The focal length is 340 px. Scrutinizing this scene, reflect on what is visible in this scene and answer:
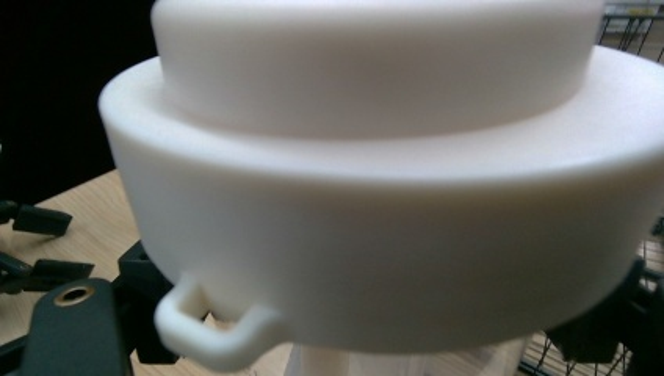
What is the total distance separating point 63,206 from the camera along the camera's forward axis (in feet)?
1.355

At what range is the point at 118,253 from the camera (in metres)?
0.333

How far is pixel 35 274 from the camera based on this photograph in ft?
0.828

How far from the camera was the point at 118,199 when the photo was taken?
412 mm

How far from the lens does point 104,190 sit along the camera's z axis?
1.423 feet
